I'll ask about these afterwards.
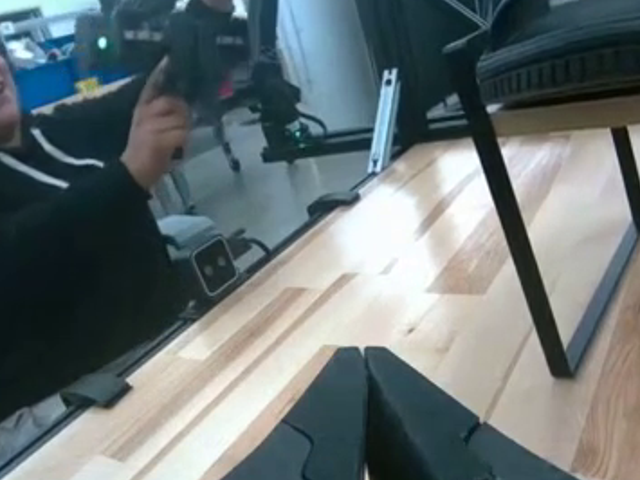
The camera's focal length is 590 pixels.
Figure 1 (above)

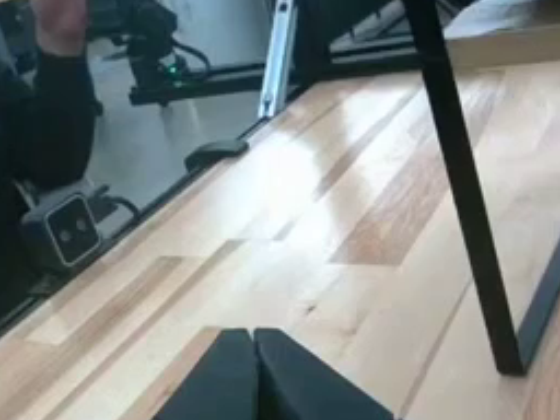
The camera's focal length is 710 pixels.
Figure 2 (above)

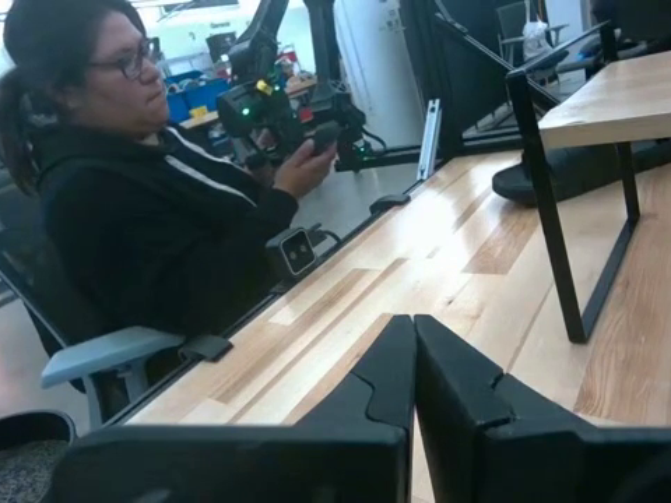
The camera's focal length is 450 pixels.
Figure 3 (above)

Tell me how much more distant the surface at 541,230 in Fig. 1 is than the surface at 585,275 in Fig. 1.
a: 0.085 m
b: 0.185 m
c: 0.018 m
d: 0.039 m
a: 0.085 m
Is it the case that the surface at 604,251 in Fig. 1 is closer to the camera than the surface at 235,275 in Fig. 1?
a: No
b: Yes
b: Yes
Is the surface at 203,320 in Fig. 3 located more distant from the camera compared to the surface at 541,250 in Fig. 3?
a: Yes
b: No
a: Yes
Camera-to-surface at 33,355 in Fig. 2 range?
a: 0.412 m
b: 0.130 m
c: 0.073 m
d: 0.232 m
a: 0.412 m
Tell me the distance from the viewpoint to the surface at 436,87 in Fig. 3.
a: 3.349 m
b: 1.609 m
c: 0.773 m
c: 0.773 m
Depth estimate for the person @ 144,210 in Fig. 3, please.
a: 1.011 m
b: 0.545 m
b: 0.545 m
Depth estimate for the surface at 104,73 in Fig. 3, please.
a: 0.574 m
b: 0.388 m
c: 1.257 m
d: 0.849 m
a: 0.574 m
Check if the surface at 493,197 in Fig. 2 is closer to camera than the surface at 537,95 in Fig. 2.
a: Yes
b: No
a: Yes
